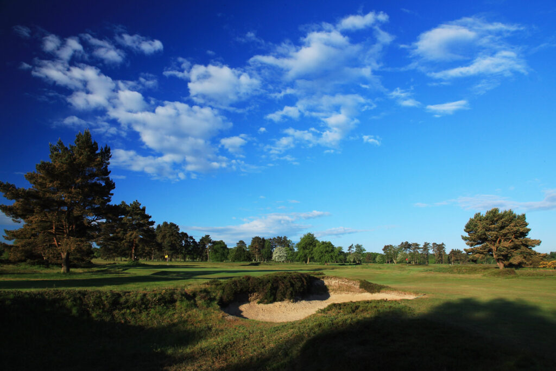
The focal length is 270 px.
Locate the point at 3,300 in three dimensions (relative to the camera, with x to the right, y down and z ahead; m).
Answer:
(-10.65, 4.47, 10.66)

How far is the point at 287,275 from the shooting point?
868 inches

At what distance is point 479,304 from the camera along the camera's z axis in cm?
1385

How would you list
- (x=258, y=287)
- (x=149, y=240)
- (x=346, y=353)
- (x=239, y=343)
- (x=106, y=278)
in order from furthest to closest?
(x=149, y=240) → (x=106, y=278) → (x=258, y=287) → (x=239, y=343) → (x=346, y=353)

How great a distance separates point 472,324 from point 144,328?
1352 centimetres

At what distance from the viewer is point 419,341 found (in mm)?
7645

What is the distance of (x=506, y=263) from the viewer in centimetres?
4997

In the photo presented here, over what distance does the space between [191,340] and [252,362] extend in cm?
431

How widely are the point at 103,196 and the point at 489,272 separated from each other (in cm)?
5049

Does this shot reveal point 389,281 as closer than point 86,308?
No

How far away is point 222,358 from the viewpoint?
977 cm

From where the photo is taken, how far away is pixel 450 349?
6.93m

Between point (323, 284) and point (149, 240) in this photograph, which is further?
point (149, 240)

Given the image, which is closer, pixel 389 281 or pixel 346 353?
pixel 346 353

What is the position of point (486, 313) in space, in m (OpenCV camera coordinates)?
(8.98, 5.51, 11.80)

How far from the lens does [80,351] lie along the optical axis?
32.7ft

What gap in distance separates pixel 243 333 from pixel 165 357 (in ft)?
11.8

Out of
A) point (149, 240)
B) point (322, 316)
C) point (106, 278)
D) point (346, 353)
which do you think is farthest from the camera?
point (149, 240)

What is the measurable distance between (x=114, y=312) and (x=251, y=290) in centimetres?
885

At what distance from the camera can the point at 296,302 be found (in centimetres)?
2031

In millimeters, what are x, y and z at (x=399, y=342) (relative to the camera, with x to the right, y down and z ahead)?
(3432, 4438, 7766)

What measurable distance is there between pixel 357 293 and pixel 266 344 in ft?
44.0

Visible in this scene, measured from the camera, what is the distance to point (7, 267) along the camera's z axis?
3141 centimetres
